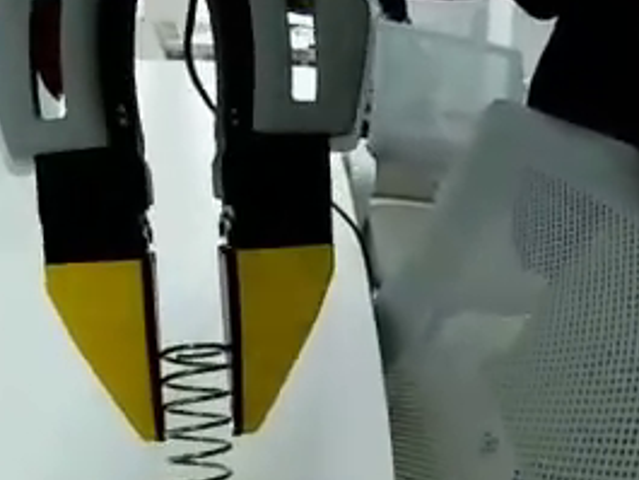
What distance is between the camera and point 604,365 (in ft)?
0.63

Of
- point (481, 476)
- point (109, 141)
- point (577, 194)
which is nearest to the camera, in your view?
point (109, 141)

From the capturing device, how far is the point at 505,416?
228mm

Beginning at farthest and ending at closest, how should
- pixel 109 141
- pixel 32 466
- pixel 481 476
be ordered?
1. pixel 481 476
2. pixel 32 466
3. pixel 109 141

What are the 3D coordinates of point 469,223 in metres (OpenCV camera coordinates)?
(0.095, -0.011, 0.312)

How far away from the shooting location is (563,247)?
0.796 ft

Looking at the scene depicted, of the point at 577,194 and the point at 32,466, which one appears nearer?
the point at 32,466

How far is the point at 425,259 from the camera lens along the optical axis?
0.34 m

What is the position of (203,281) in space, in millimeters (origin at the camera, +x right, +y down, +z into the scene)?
(-84, 30, 363)

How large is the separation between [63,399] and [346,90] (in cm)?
22.0

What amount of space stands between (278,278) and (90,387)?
0.631ft

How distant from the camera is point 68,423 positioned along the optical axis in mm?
216

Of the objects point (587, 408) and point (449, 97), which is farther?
point (449, 97)

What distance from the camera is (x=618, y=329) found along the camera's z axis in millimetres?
193

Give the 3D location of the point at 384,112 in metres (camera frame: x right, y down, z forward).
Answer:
(0.178, -0.331, 1.299)

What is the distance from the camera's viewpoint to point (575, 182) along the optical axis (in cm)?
25.2

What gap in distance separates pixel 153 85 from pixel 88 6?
118.7 centimetres

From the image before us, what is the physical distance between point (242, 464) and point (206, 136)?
60.9cm

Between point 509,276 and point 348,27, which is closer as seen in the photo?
point 348,27

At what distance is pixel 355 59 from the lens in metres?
0.10

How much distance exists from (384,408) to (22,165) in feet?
0.75

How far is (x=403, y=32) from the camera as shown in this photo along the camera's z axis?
1303mm

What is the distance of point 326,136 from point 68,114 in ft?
0.17
